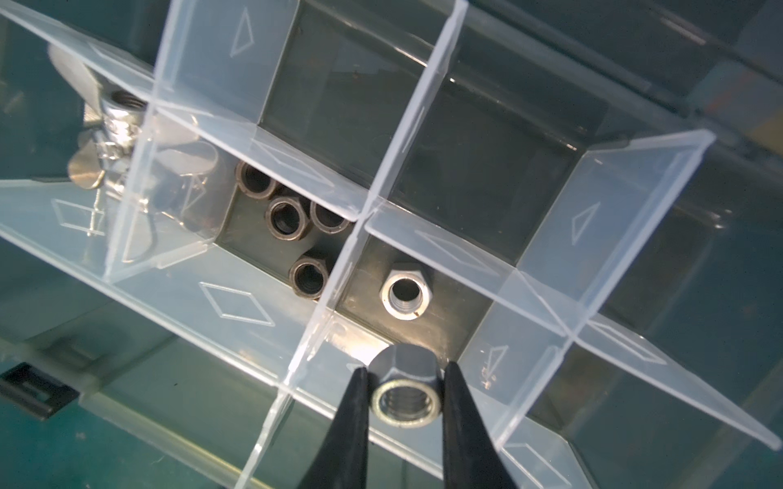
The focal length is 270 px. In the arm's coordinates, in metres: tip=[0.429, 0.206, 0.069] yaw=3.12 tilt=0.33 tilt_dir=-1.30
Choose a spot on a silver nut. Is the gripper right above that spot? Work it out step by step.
Silver nut: at (406, 381)
Going straight down, the gripper lands at: (391, 392)
Error right in the picture ≈ 0.005 m
Error up in the picture ≈ 0.012 m
Picture right, in the arm's axes = (cos(yaw), sin(yaw)) = (cos(3.12), sin(3.12)) = (-1.000, 0.022)
Picture up, in the arm's axes = (-sin(yaw), cos(yaw)) = (-0.022, -1.000)
Move = error right × picture right + error up × picture up = 0.005 × (-1.000, 0.022) + 0.012 × (-0.022, -1.000) = (-0.005, -0.012) m
Target = tip + move = (0.429, 0.206) + (-0.005, -0.012) = (0.424, 0.194) m
Distance to move = √((-0.005)² + (-0.012)²) = 0.013 m
Lined up (within 0.02 m)? 0.013 < 0.02, so yes
